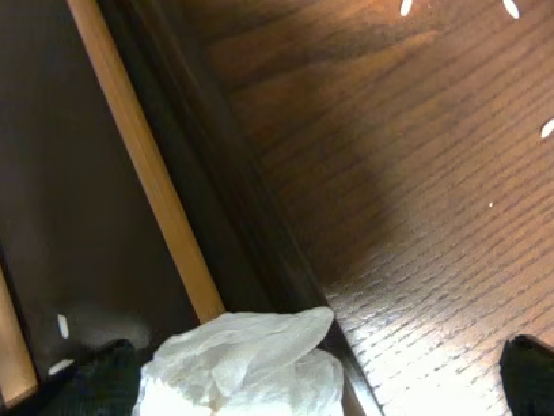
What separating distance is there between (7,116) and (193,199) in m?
0.05

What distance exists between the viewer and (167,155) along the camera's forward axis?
4.82 inches

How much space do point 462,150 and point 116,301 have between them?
0.356 ft

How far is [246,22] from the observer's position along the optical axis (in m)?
0.13

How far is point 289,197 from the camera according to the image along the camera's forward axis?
12.9cm

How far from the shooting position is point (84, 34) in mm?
118

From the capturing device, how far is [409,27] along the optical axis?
126mm

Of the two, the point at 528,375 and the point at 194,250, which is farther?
the point at 194,250

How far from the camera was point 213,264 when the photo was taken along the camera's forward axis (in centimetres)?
12.5

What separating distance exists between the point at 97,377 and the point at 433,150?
0.338 feet

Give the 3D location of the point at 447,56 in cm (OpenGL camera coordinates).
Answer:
(5.1, 4.5, -12.7)

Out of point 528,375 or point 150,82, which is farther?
point 150,82

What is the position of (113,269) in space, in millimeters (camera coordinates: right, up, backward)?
(-44, -17, -124)

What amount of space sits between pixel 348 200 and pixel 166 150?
2.08 inches

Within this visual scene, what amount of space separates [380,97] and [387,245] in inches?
1.73

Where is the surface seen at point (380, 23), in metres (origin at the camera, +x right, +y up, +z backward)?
(0.031, 0.054, -0.126)

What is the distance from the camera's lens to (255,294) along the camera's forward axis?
0.12 metres

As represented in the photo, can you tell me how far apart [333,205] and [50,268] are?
0.08m

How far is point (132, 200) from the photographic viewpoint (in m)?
0.12

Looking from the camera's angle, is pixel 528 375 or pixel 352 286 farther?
pixel 352 286

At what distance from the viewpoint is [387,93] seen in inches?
5.01
